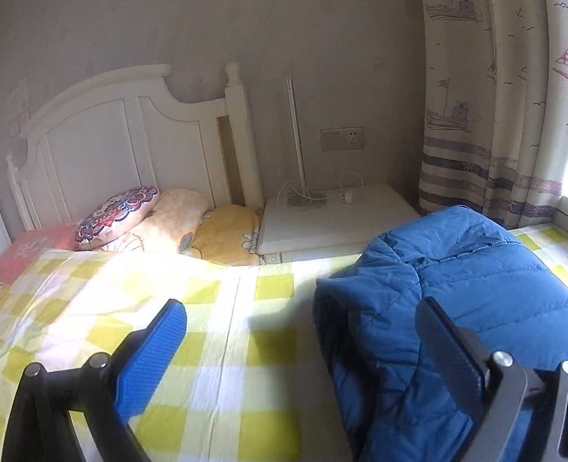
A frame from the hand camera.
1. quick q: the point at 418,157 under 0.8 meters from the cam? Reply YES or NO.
NO
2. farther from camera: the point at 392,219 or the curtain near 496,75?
the point at 392,219
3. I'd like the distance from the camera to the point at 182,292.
about 0.411 meters
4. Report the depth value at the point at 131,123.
about 0.963 meters
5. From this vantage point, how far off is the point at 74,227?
about 1.024 meters
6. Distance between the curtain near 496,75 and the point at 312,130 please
about 0.701 meters
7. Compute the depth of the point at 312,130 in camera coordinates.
about 1.023 meters
